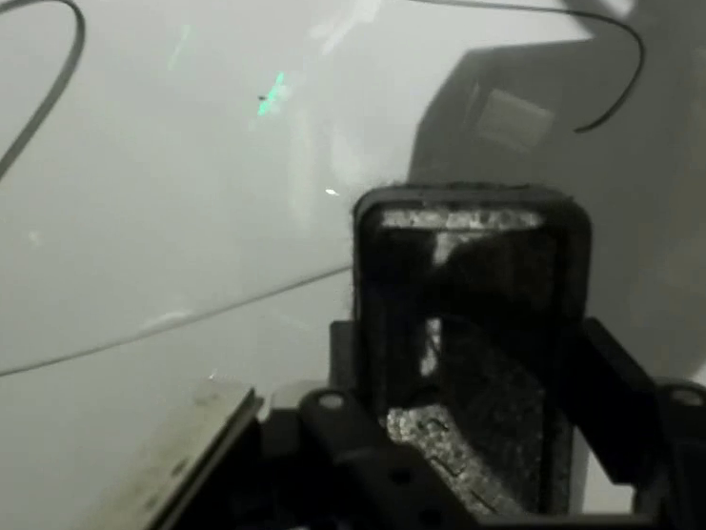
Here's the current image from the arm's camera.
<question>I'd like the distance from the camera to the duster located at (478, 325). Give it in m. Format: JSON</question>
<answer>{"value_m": 0.163}</answer>
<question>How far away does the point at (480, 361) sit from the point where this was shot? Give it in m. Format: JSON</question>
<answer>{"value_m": 0.163}</answer>
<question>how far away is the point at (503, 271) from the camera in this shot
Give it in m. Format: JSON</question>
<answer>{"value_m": 0.164}</answer>
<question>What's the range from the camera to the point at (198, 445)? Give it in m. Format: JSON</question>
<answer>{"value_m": 0.107}</answer>
